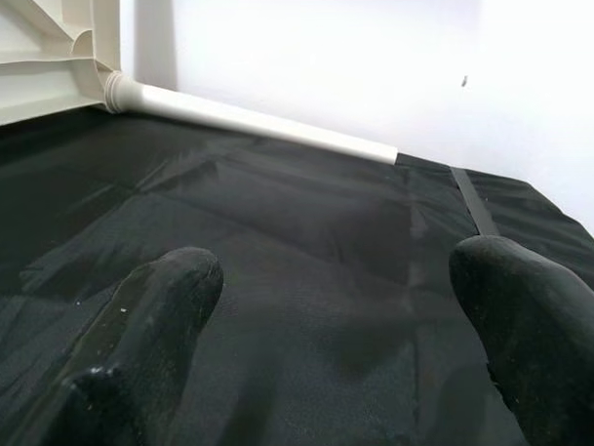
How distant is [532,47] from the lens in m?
0.455

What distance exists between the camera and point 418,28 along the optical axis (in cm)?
47.4

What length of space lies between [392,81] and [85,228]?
0.400 metres

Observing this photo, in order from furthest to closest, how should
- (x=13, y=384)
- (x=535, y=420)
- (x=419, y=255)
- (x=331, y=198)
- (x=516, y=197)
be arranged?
(x=516, y=197)
(x=331, y=198)
(x=419, y=255)
(x=13, y=384)
(x=535, y=420)

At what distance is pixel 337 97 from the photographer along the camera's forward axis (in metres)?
0.523

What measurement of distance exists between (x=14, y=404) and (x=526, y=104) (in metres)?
0.548

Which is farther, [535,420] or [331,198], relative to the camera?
[331,198]

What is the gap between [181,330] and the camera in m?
0.076

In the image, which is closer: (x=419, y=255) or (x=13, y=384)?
(x=13, y=384)

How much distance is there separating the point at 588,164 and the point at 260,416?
0.512 m

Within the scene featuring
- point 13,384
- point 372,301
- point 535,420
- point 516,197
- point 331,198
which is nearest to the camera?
point 535,420

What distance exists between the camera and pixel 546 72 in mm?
459

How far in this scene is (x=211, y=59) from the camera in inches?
21.33

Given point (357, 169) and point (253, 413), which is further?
point (357, 169)

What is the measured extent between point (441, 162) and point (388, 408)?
1.347ft

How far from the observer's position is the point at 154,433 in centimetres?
6.7

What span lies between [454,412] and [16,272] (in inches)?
9.13

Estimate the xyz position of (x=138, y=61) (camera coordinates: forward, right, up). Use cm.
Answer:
(56.0, -22.8, 23.1)

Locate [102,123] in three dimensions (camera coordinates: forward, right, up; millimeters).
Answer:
(502, -249, 128)

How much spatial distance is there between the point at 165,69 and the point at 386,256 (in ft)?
1.448

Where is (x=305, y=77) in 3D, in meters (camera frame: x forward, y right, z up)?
(0.524, 0.011, 0.195)

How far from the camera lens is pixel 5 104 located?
0.379 m

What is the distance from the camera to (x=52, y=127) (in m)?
0.455
